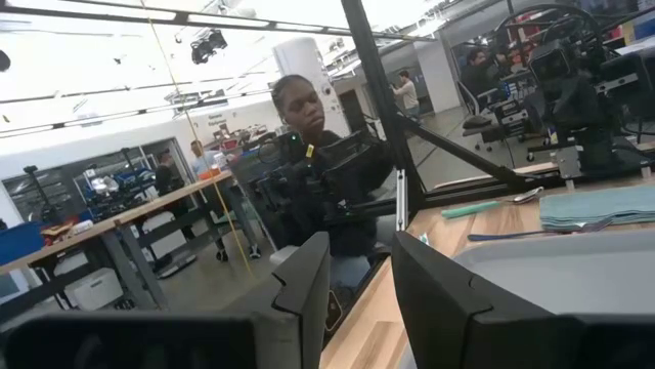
Q: How far is it from the surface at (245, 88) over to the surface at (396, 29)?
a) 222 cm
b) 534 cm
c) 344 cm
A: a) 222 cm
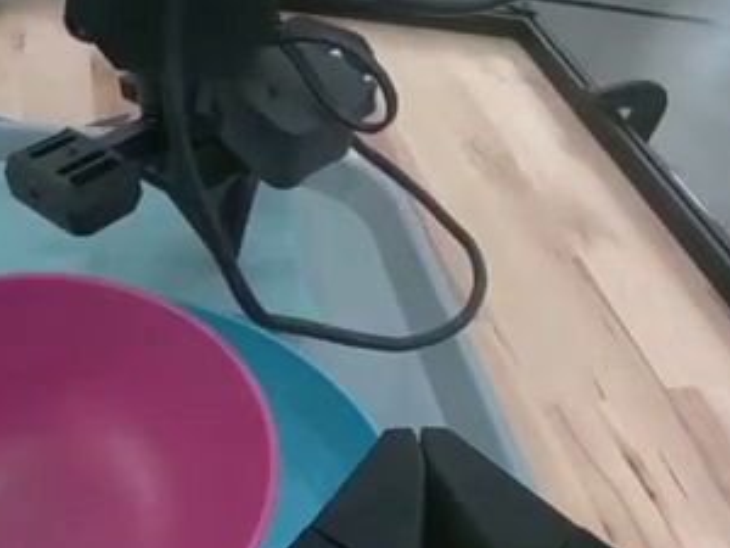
Q: How far is it from the surface at (568, 349) over to the surface at (441, 281)?
a) 26 cm
b) 8 cm
c) 15 cm
A: b) 8 cm
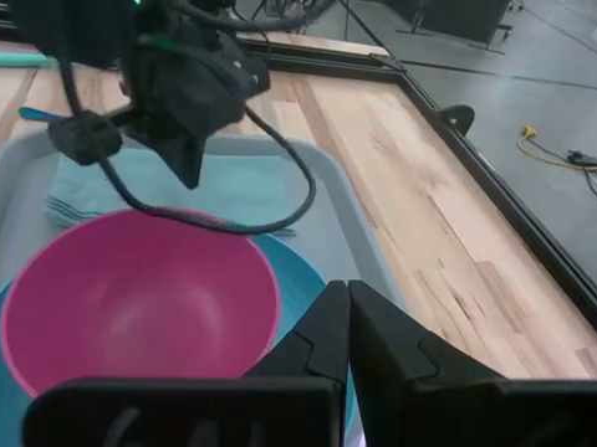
Q: How far is it from the surface at (439, 27) over to the surface at (41, 108)?
a) 422 cm
b) 1283 cm
c) 736 cm
A: a) 422 cm
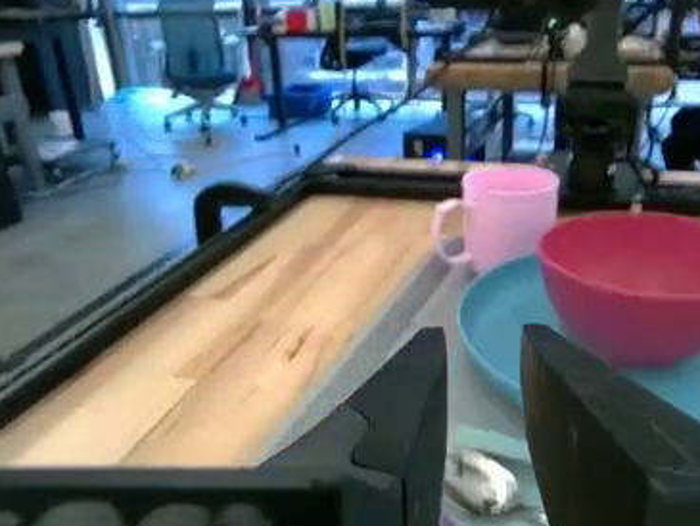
Q: How far is it from the surface at (576, 150) over to the surface at (148, 95)?
a) 300 cm
b) 549 cm
A: b) 549 cm
